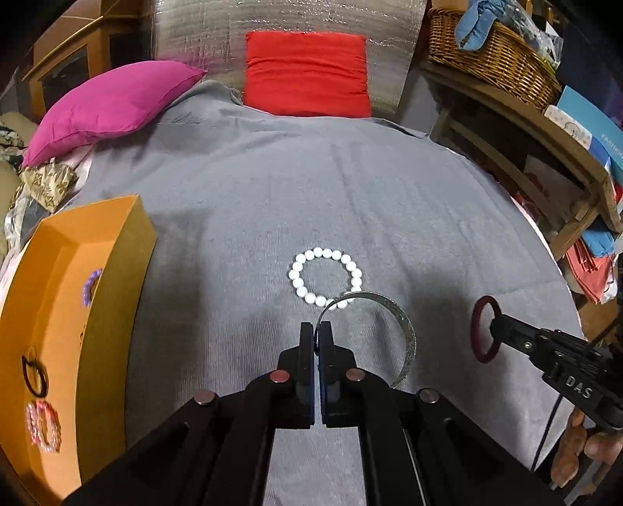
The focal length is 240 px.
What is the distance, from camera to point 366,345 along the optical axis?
18.5 centimetres

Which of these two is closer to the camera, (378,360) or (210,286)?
(378,360)

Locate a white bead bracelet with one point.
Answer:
[325, 278]

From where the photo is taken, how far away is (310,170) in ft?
1.093

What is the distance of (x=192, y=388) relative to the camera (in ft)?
0.495

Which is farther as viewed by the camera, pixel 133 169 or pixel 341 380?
pixel 133 169

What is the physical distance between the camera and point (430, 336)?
0.192 metres

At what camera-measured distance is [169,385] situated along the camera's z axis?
148 millimetres

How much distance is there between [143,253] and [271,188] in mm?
178

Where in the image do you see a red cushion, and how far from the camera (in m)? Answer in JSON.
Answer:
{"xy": [308, 74], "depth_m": 0.549}

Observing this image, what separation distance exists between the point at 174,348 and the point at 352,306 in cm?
15.8

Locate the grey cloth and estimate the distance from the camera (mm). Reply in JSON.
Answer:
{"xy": [389, 195], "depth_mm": 316}

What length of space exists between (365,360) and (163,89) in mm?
544

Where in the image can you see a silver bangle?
(405, 331)

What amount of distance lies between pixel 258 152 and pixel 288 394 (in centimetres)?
38.2

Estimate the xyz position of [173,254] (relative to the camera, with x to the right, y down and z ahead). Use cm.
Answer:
(-14.4, -1.4, 22.2)

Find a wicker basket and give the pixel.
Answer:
(502,58)

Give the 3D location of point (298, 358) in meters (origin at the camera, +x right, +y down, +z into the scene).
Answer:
(-0.005, 0.036, 0.091)

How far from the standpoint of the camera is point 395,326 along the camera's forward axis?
7.72 inches

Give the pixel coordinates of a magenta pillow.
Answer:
[113, 105]

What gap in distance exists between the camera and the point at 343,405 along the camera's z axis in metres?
0.068

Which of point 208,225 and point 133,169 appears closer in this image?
point 208,225

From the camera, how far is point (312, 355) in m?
0.093
